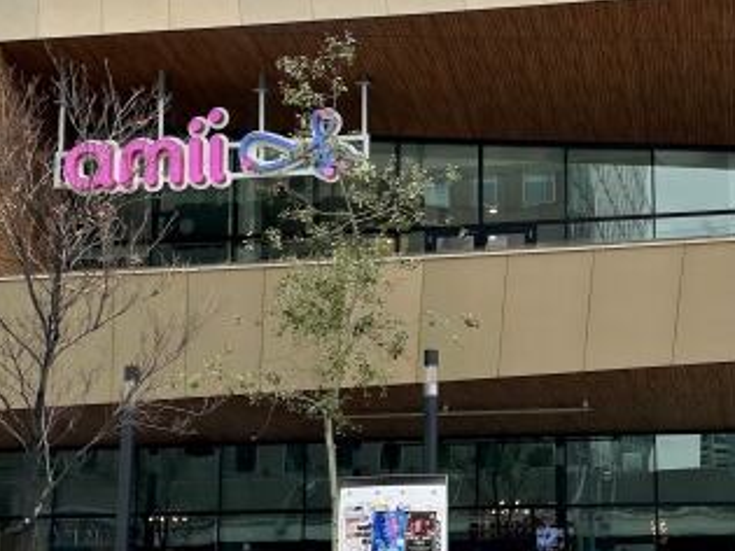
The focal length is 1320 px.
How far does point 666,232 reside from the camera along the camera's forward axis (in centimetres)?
2202

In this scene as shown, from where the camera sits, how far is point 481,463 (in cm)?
2449

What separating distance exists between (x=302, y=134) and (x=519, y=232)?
438 centimetres

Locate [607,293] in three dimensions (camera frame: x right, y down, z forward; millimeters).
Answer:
(3575, 251, 19369)

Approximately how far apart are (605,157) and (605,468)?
5680mm

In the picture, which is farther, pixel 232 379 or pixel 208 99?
pixel 208 99

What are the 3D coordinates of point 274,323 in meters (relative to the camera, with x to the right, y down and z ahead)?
(-1.40, 0.75, 20.49)

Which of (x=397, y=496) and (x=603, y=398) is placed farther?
(x=603, y=398)

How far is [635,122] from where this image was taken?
2231 cm

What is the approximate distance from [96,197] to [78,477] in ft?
27.4

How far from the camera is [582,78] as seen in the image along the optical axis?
69.7 feet

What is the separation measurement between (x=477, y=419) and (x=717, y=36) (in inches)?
311

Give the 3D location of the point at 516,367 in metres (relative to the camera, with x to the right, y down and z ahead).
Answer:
(2.28, 1.40, 19.92)

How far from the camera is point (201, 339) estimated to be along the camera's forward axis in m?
20.7

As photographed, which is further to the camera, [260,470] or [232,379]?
[260,470]

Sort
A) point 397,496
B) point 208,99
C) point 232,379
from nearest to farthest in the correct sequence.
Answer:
point 397,496 < point 232,379 < point 208,99

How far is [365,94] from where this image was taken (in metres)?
21.3

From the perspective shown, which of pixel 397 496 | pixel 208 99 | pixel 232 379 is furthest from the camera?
pixel 208 99

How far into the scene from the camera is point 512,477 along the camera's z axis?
2420 cm

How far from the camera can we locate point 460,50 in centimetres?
2079

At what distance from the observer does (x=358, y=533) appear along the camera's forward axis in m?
11.7

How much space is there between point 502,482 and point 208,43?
9.37 metres

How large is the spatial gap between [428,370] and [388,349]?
1.81 m
